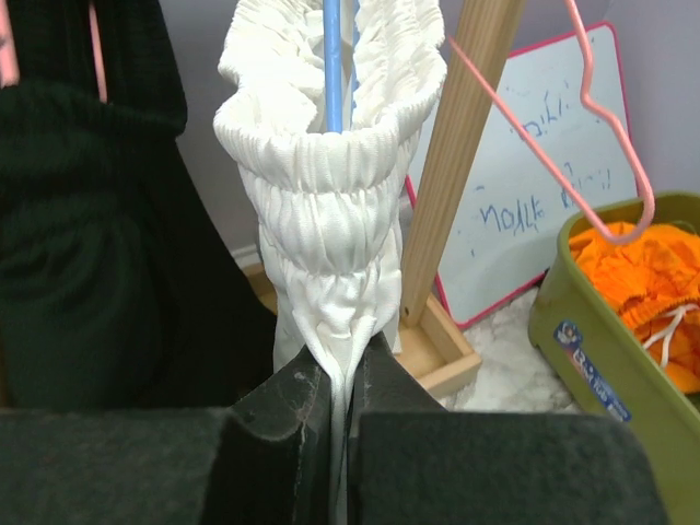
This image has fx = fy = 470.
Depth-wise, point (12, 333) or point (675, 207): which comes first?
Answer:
Pretty sure it's point (12, 333).
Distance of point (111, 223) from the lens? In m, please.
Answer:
0.150m.
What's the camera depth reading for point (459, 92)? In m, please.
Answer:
Approximately 0.384m.
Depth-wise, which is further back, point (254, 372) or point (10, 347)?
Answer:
My answer is point (254, 372).
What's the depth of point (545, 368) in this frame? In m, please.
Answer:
Its depth is about 0.589m.
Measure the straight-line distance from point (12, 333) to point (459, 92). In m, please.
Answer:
The distance is about 0.350m.
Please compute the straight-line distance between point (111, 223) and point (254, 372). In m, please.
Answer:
Looks like 0.390m.
